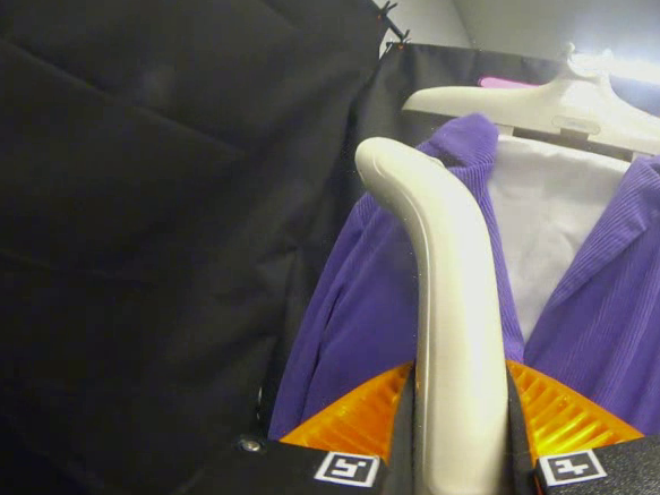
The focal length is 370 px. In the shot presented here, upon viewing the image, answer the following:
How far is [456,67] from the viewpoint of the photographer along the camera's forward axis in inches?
40.58

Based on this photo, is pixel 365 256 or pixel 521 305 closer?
pixel 521 305

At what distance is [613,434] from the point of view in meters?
0.07

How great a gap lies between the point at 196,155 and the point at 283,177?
273 mm

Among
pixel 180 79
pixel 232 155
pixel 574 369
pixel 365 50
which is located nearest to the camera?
pixel 574 369

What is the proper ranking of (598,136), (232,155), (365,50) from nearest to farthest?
(598,136) < (232,155) < (365,50)

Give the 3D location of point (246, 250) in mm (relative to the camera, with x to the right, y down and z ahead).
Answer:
(-203, 13, 881)

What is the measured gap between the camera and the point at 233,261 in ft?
2.81

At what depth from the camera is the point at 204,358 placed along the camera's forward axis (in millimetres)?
807

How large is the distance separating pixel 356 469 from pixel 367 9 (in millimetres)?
1414

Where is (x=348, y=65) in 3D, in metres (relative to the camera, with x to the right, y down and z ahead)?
(0.019, -0.665, 1.074)

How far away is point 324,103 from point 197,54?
46.3cm

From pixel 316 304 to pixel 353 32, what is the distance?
1.10 meters

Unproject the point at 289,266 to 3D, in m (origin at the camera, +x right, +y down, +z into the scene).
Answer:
(-0.108, 0.057, 0.962)

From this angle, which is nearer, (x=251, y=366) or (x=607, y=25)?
(x=251, y=366)

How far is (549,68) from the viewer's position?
806mm

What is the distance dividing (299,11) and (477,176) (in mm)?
894

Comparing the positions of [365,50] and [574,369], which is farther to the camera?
[365,50]

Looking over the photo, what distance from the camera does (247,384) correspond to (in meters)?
0.88

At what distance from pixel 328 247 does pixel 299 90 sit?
0.49 m

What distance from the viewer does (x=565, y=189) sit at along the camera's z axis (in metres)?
0.26

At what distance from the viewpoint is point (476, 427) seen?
0.09 meters

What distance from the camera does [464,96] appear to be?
1.171ft
